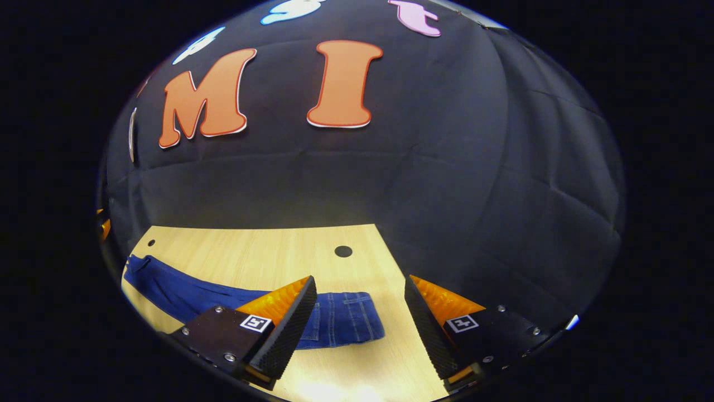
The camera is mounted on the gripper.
| the point at (443, 134) depth (from camera) | 38.3 centimeters |
| shallower of the point at (326, 282) and the point at (369, 237) | the point at (326, 282) |
| straight-line distance the point at (326, 282) to the point at (311, 269) | 6.3 centimeters |
| the point at (311, 269) observed depth | 43.0 centimeters |
| the point at (478, 152) distance to camera | 35.8 centimeters |
| the point at (381, 106) or the point at (218, 221) farther away | the point at (218, 221) |
| real distance the point at (381, 106) to the point at (478, 152) | 27.1 centimeters |
